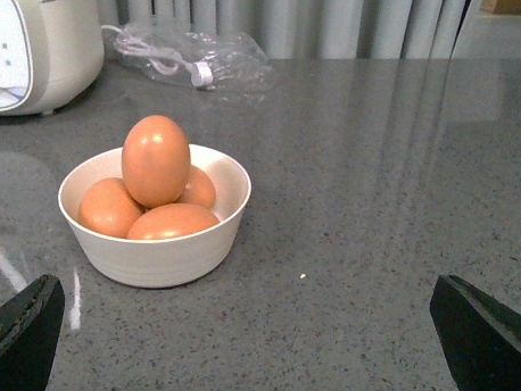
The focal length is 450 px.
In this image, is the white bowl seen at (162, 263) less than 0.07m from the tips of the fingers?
no

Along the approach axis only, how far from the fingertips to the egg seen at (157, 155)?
6.2in forward.

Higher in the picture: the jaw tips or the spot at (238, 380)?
The jaw tips are higher in the picture.

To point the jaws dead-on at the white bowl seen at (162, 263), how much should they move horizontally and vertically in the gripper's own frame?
The gripper should go 1.2in left and 3.5in down.

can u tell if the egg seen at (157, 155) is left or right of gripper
Left, as far as I can tell.

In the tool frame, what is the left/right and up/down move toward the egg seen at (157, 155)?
Shift 1.3in left and 1.8in down.

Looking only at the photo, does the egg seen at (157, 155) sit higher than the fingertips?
Yes.

